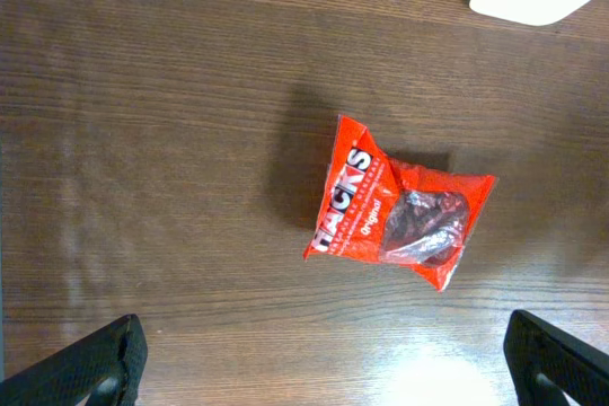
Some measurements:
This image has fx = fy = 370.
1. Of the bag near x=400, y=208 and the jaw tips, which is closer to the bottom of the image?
the jaw tips
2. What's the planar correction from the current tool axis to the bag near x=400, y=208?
right 6.0 centimetres, down 6.5 centimetres
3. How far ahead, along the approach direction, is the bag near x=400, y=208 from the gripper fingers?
20.1 centimetres
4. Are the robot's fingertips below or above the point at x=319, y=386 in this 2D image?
above
